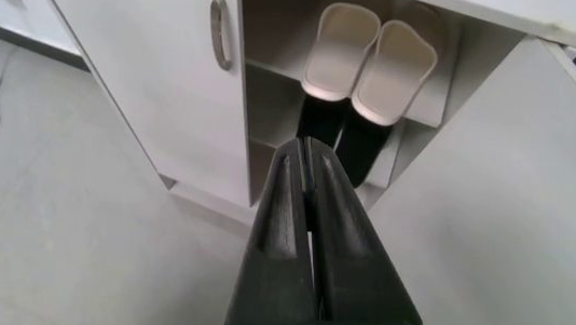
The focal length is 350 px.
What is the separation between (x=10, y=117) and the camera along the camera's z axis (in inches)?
47.51

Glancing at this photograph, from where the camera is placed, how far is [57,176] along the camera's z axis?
3.609 feet

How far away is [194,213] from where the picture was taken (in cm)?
103.1

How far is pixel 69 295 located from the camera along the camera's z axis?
36.93 inches

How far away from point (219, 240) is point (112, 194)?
37.4 cm

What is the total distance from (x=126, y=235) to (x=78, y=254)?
14.3 cm

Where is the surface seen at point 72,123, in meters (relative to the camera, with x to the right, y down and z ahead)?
(-0.732, -0.132, 1.178)

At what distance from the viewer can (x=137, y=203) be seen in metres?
1.05

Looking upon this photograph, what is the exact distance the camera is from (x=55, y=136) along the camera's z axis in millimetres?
1167

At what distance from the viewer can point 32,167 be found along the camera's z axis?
1.12 m

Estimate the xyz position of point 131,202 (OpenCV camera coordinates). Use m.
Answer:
(-0.477, 0.121, 1.055)

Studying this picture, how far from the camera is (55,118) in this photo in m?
1.19

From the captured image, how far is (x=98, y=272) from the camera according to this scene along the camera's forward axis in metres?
0.96

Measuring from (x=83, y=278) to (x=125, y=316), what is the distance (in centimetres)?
16.8

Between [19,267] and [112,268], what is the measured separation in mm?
270

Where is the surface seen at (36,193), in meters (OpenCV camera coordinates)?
(-0.788, 0.098, 1.074)

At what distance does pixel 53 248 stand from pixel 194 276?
1.405 feet

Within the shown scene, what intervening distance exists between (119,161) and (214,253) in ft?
1.46
